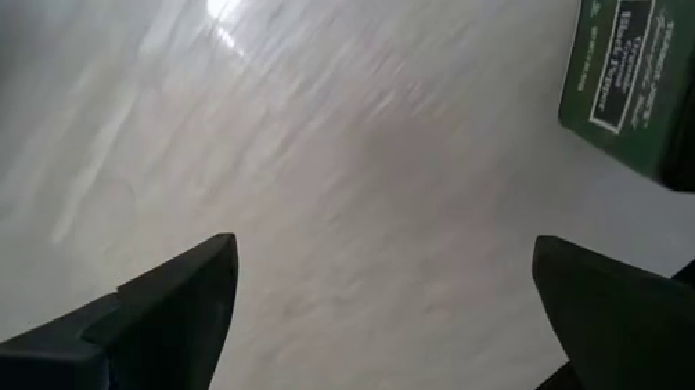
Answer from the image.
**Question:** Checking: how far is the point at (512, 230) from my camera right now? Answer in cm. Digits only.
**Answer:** 21.7

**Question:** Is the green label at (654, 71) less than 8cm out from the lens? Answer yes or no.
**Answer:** no

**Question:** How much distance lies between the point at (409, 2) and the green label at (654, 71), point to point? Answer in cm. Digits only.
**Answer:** 9.4

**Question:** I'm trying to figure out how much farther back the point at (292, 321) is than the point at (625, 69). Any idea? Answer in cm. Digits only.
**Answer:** 10.8

